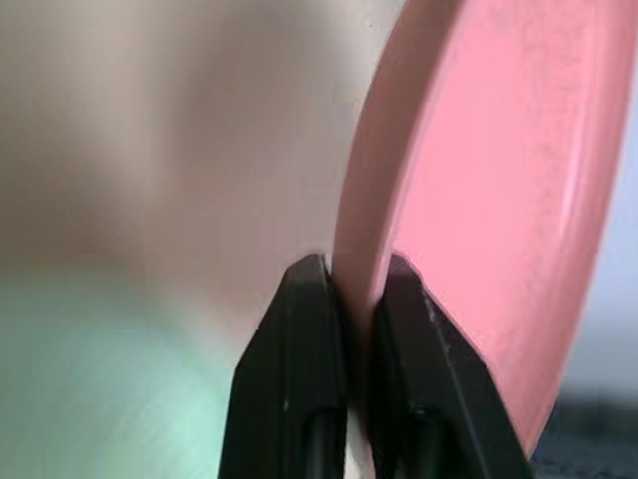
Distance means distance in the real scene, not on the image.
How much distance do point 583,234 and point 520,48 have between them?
111 mm

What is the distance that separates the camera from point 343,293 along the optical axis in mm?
75

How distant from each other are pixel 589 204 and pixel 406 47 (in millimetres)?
187

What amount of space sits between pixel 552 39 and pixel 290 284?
14.4 centimetres

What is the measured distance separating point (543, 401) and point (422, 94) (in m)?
0.20

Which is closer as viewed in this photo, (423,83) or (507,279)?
(423,83)

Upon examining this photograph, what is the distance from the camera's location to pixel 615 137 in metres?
0.21

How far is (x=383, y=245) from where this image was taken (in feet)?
0.23

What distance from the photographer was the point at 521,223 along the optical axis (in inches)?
7.52

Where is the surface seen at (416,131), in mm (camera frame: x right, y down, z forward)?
(13, -15, 65)

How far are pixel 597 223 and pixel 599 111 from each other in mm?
52

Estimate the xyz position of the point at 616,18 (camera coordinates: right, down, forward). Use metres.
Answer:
(0.113, -0.084, 0.182)

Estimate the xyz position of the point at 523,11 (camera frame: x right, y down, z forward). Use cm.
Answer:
(6.1, -6.8, 14.1)

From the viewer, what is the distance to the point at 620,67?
19.5cm

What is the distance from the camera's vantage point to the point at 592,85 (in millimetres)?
196

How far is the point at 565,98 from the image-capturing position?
0.19m

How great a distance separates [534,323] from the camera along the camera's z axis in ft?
0.70

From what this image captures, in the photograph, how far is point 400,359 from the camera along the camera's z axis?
65 millimetres

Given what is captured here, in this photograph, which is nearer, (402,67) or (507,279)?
(402,67)

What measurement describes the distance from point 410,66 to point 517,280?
0.504 ft
